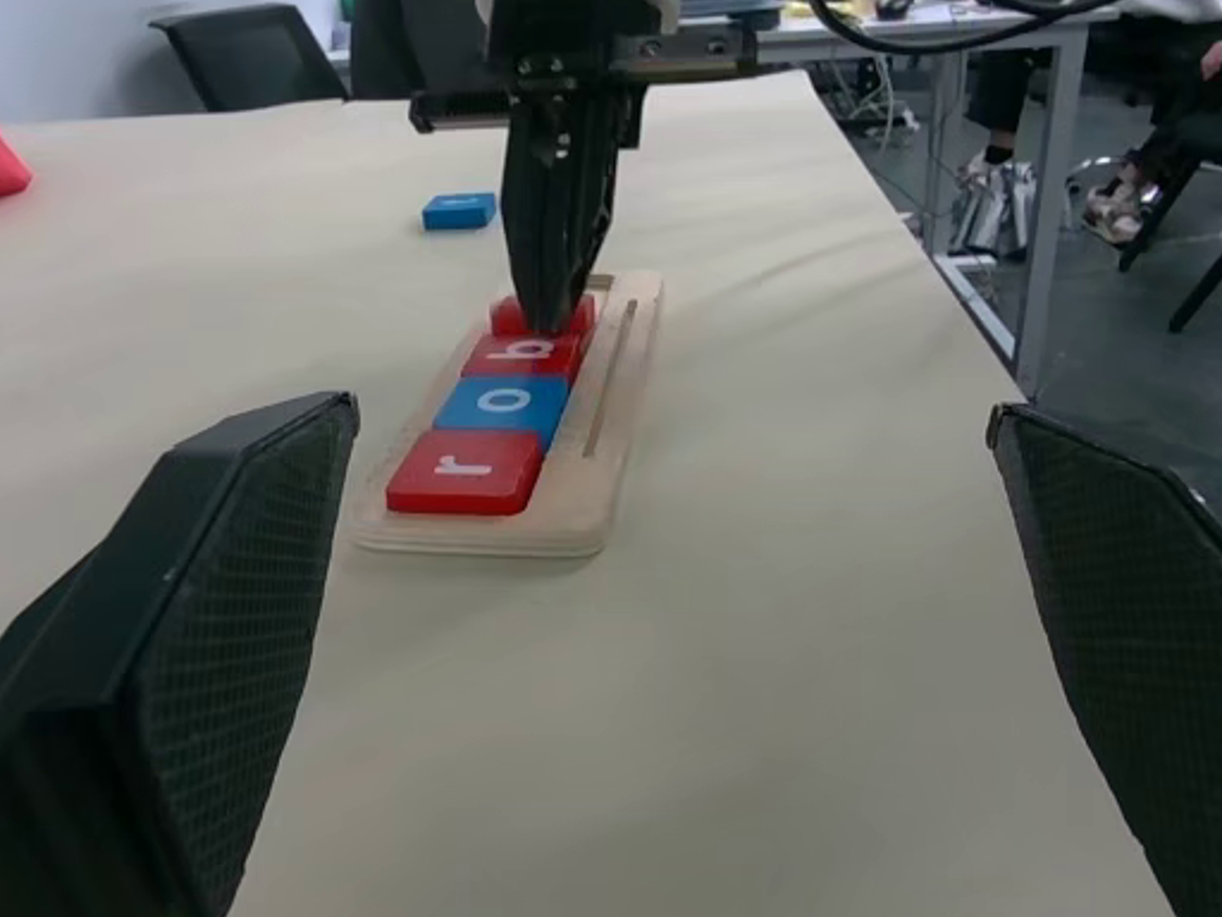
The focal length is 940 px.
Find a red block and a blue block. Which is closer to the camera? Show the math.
Red block: at (457, 474), depth ~ 20.6 cm
Blue block: at (483, 402), depth ~ 23.1 cm
Compare the depths: 20.6 < 23.1
Answer: red block
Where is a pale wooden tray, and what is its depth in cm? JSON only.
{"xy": [569, 517], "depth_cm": 19.8}
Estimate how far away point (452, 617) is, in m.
0.183
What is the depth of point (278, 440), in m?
0.081
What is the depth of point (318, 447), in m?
0.089
